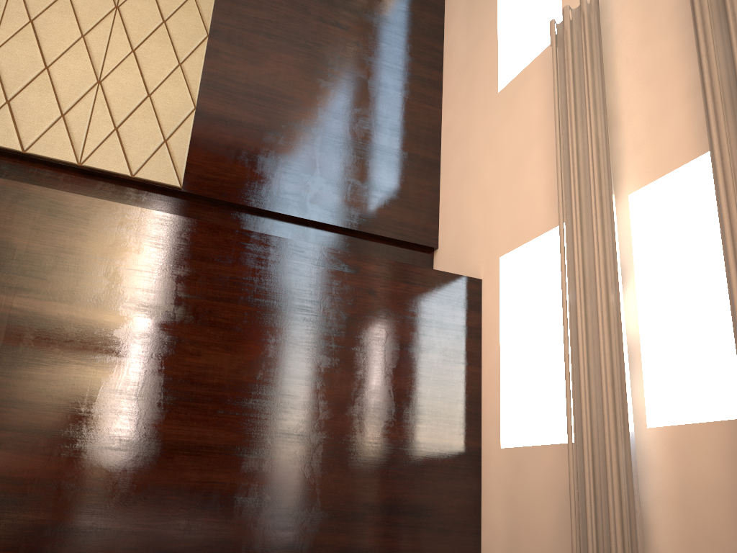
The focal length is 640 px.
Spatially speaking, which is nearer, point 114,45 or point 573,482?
point 573,482

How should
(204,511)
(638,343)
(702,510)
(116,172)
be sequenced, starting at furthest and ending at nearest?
(116,172) > (204,511) > (638,343) > (702,510)

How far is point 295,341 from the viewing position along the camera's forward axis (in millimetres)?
3448

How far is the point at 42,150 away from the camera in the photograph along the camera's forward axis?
3.76 meters

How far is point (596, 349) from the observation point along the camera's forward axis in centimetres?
290

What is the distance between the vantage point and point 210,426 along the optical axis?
315 cm

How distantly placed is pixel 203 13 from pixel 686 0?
3.08m

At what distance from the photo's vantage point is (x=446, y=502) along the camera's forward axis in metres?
3.53

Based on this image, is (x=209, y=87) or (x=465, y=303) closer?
(x=465, y=303)

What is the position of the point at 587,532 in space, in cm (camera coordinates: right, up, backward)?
(92, -107, -268)

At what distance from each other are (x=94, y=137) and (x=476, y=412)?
2850mm

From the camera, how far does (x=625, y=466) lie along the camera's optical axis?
2615 millimetres

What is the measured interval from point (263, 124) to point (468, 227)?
1.59 metres

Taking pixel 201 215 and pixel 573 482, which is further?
pixel 201 215

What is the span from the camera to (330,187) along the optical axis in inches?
177

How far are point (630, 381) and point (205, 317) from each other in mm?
2058

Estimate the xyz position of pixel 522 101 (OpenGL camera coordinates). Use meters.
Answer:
(0.96, 1.09, -3.99)

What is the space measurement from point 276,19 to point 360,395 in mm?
2897

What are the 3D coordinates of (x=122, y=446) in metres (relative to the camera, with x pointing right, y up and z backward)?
(-1.14, -0.79, -2.97)

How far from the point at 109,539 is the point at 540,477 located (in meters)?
2.05

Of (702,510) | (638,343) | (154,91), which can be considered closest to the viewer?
(702,510)

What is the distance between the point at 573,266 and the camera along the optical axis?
3.17m

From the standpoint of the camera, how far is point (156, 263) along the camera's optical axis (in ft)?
10.7
